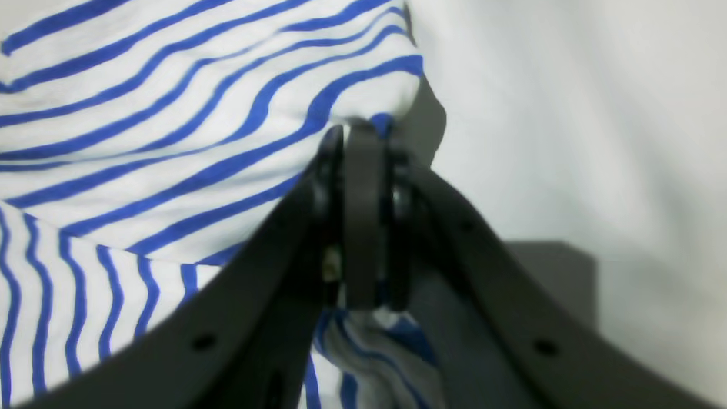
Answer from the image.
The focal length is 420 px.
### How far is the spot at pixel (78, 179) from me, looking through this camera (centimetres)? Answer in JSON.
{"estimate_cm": 16.4}

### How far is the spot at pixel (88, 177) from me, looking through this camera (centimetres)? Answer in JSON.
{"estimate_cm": 16.3}

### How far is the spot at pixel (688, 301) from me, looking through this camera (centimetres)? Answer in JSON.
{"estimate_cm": 12.8}

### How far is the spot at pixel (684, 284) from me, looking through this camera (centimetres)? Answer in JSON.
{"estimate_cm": 12.9}

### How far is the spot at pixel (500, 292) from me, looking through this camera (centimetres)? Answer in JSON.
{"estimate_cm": 6.7}

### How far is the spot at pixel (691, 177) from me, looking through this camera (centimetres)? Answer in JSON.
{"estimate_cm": 12.9}

